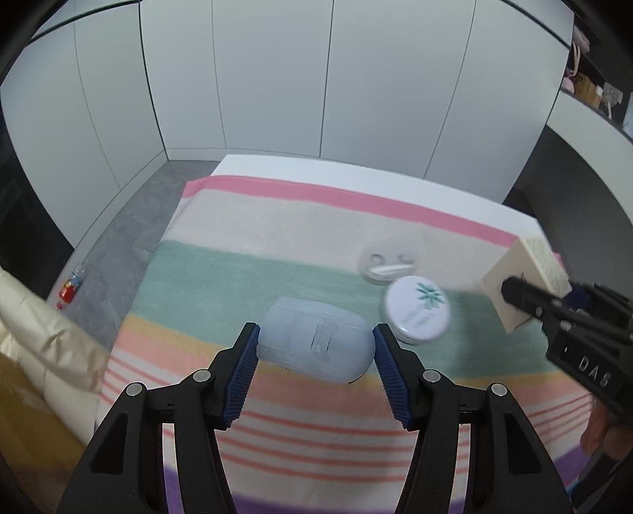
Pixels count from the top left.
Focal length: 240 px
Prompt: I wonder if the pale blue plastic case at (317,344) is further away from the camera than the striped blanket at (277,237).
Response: no

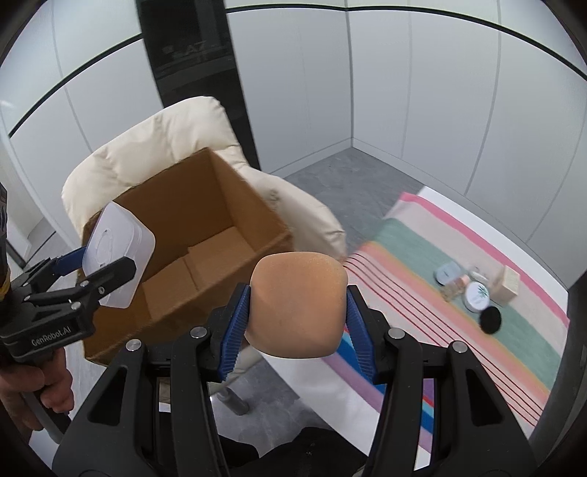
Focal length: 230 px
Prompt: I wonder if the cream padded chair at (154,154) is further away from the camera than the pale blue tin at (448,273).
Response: yes

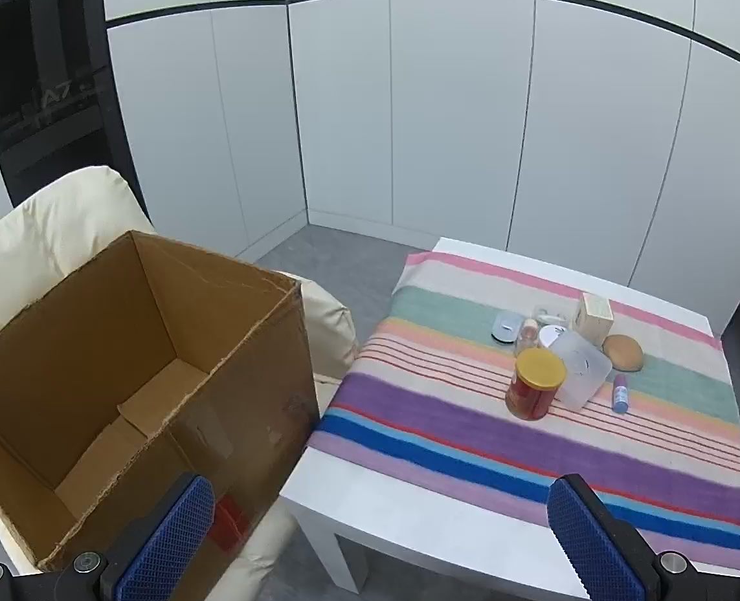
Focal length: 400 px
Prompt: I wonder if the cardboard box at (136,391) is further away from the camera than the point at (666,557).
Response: yes

